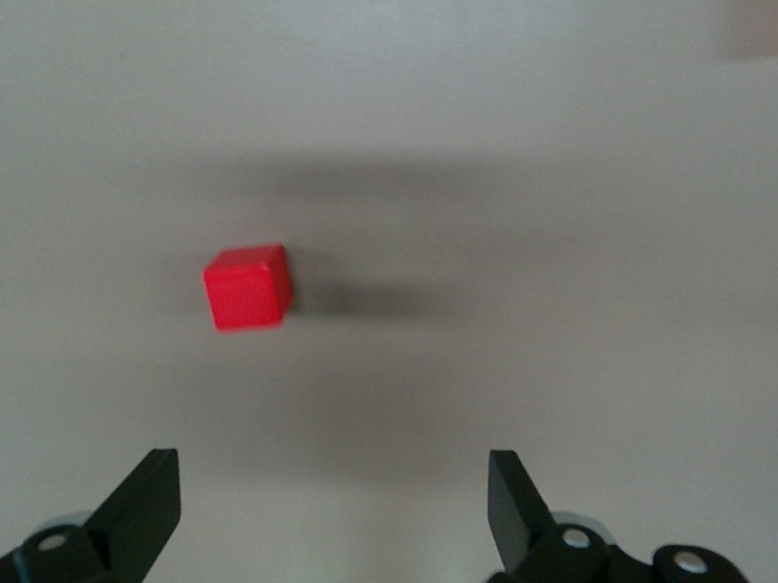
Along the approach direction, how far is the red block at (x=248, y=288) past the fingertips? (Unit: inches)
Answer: 8.0 in
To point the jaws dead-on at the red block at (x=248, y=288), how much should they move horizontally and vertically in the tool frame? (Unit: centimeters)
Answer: left: 7.3 cm, up: 2.8 cm
